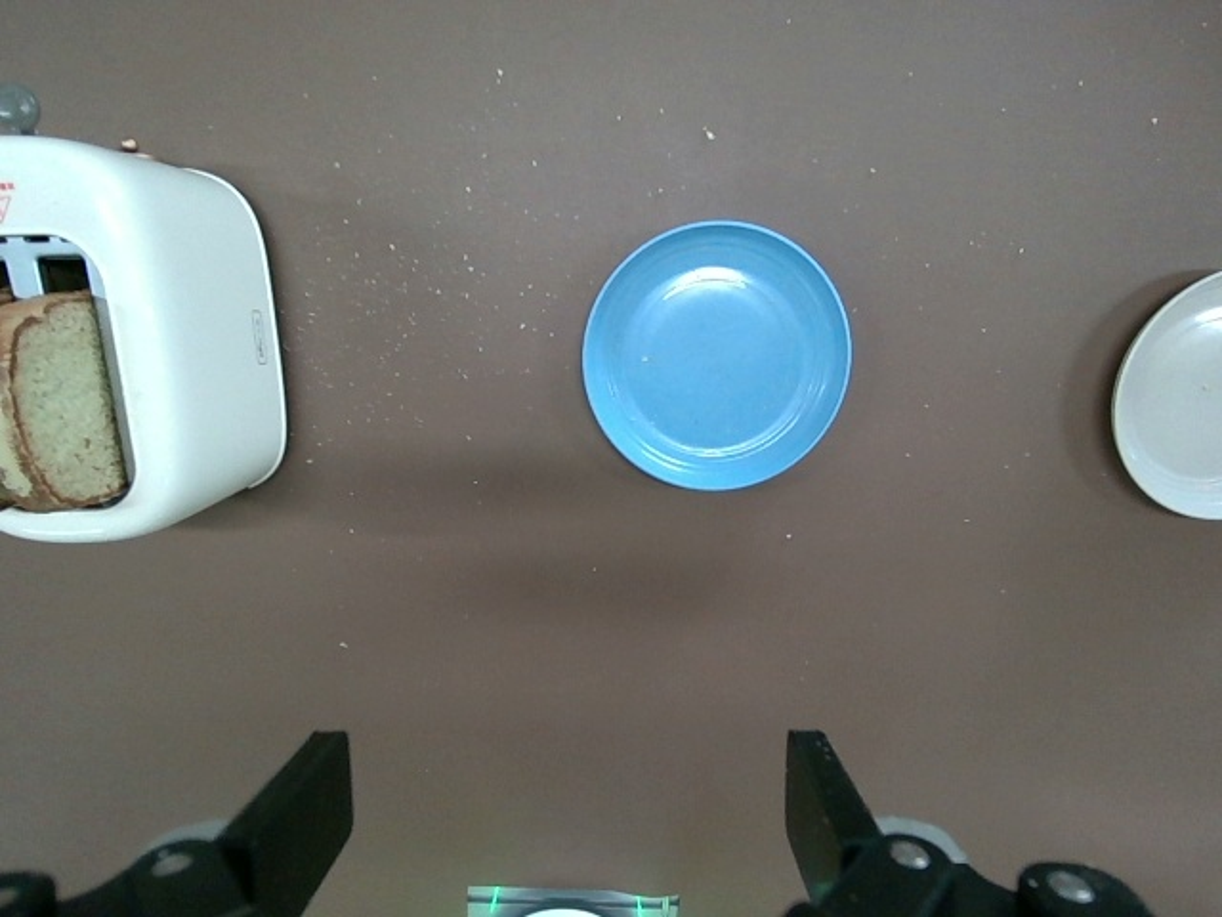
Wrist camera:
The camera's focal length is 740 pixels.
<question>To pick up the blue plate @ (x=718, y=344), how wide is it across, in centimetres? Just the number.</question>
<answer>19.7</answer>
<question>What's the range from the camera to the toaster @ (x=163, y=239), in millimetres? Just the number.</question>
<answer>411</answer>
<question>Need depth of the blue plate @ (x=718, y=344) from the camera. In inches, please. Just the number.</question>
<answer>22.0</answer>
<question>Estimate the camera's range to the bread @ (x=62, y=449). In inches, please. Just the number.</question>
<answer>14.5</answer>
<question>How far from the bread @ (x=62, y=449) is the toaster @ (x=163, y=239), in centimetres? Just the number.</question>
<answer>12.8</answer>
